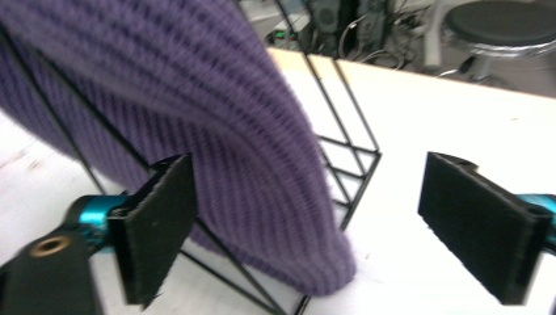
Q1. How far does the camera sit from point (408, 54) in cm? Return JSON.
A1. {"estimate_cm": 155.1}

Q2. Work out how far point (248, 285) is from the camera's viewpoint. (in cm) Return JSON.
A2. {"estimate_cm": 19.3}

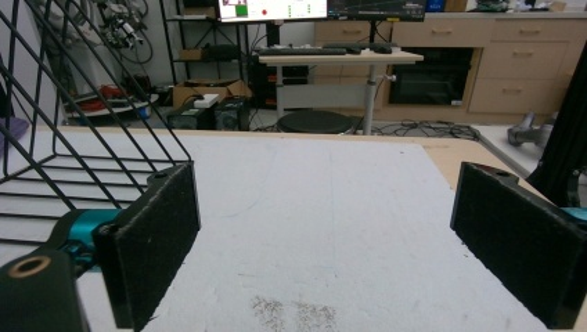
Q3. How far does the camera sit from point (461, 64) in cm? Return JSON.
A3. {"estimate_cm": 238.8}

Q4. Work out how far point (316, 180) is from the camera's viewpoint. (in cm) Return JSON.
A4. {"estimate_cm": 32.8}

